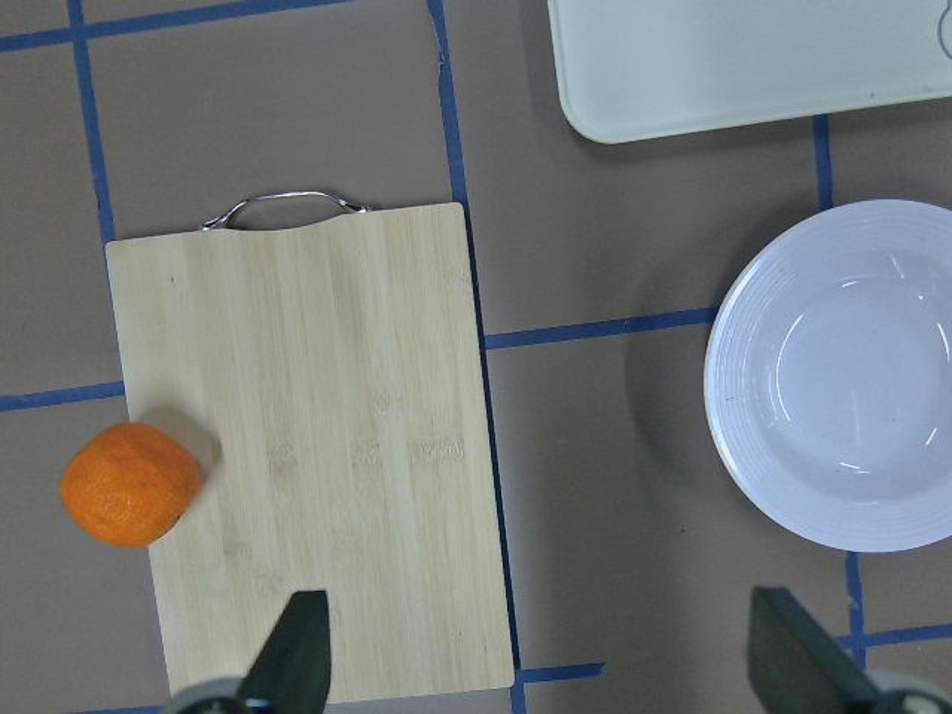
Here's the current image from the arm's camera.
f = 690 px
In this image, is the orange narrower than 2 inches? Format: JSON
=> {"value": false}
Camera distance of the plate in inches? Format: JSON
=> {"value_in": 18.0}
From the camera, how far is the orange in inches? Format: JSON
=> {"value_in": 16.3}
